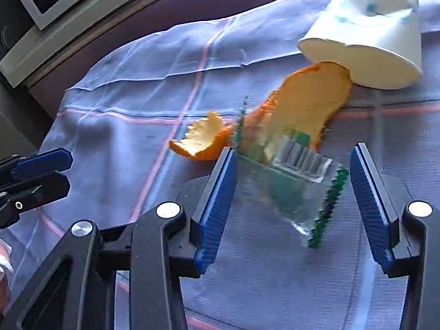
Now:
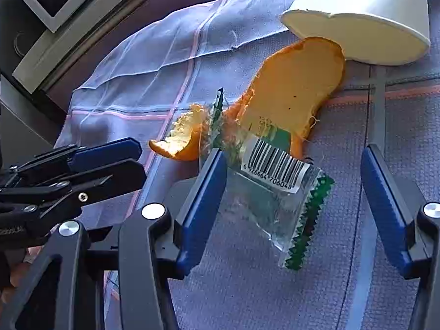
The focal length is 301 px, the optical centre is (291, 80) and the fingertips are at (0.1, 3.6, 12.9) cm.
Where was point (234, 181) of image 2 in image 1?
[263, 174]
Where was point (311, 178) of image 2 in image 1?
[332, 170]
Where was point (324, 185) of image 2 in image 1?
[342, 176]
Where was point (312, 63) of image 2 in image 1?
[325, 82]
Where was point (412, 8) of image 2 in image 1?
[410, 44]
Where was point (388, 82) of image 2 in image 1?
[384, 102]
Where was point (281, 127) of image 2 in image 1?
[302, 131]
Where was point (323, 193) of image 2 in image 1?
[341, 182]
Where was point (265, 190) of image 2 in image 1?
[292, 181]
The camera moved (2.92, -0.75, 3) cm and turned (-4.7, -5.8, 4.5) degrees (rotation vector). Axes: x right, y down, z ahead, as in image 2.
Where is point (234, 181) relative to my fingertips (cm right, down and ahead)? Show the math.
In image 1: (263, 174)
Lens distortion: small
Corrected for the turn = (263, 174) rotated by (4.7, 5.8, -4.5) degrees = (300, 148)
Shift in x = 300 - 234 = 66 px
Pixels from centre = 300 - 291 = 9 px
Depth = (focal length × move right - pixels from centre × move ahead) / shift = (301 × 2.92 - 9 × 3) / 66 = (878.92 - 27) / 66 = 851.92 / 66 = 12.9 cm
Right of the camera ≈ -2.6 cm
Down from the camera ≈ 4.6 cm
From the fingertips = (right, down, depth) - fingertips = (-2.6, 4.6, 12.9) - (0.1, 3.6, 12.9) = (-2.7, 1.0, 0.0) cm
Would the fingertips close on that exact spot? maybe
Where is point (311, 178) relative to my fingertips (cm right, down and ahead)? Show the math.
In image 1: (332, 170)
Lens distortion: small
Corrected for the turn = (332, 170) rotated by (4.7, 5.8, -4.5) degrees = (368, 141)
Shift in x = 368 - 311 = 57 px
Pixels from centre = 368 - 291 = 77 px
Depth = (focal length × move right - pixels from centre × move ahead) / shift = (301 × 2.92 - 77 × 3) / 57 = (878.92 - 231) / 57 = 647.92 / 57 = 11.4 cm
Right of the camera ≈ 0.8 cm
Down from the camera ≈ 3.9 cm
From the fingertips = (right, down, depth) - fingertips = (0.8, 3.9, 11.4) - (0.1, 3.6, 12.9) = (0.7, 0.3, -1.5) cm
Would the fingertips close on that exact spot? yes
